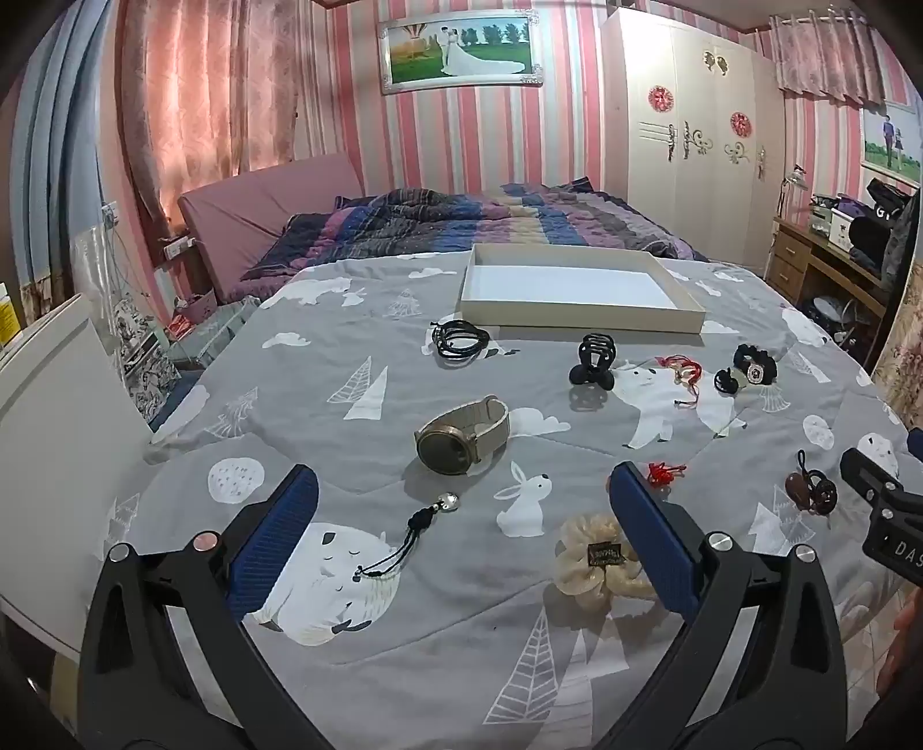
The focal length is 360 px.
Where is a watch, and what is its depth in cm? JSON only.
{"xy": [450, 443], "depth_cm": 25.4}
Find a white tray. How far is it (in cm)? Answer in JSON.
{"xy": [514, 285], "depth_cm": 53.6}
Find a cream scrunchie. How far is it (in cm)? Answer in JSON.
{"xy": [594, 587], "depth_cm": 16.6}
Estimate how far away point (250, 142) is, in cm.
147.5
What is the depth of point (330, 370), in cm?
38.3
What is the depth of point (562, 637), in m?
0.156
